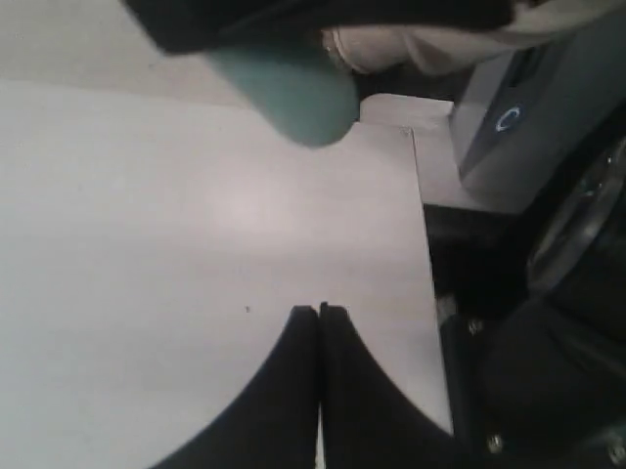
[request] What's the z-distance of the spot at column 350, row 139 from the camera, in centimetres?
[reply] 44.3 cm
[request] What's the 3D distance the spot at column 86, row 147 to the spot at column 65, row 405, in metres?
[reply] 0.220 m
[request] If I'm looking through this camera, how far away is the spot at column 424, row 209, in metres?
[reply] 0.414 m
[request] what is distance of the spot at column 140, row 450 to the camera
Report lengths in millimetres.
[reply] 255 mm
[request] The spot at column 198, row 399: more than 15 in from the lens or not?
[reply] No
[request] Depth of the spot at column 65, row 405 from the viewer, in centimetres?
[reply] 26.6 cm
